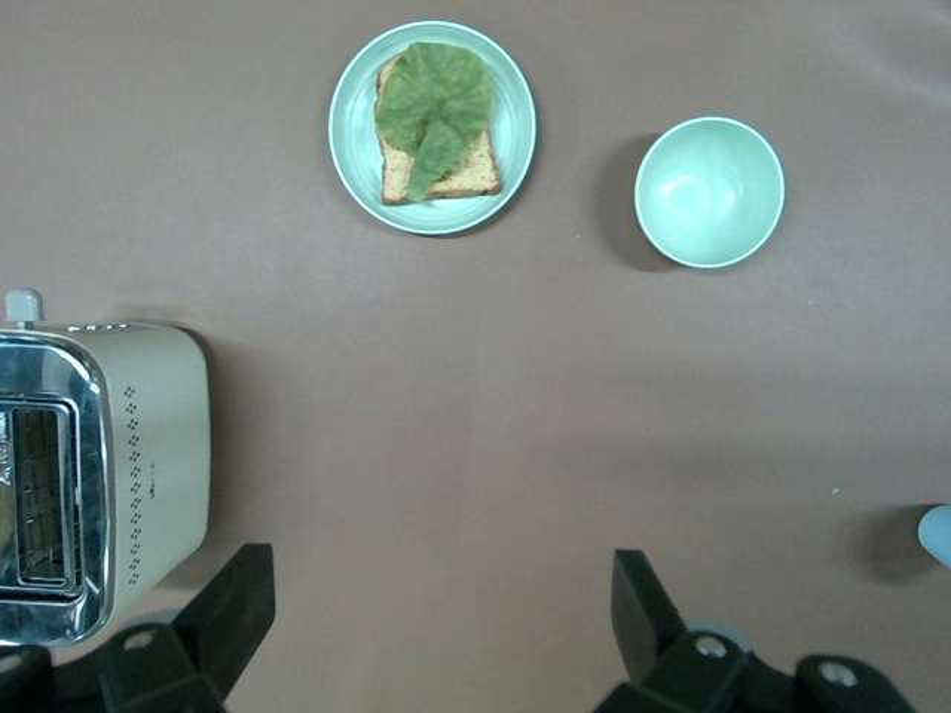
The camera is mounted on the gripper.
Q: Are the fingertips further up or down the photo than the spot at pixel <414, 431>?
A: The fingertips are further down in the photo.
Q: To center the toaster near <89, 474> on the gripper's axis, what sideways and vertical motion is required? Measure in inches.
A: You'd move 11.3 inches left and 1.8 inches down.
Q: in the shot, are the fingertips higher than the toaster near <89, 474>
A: No.
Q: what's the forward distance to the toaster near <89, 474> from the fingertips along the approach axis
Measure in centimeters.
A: Roughly 26.7 centimeters ahead of the tips.
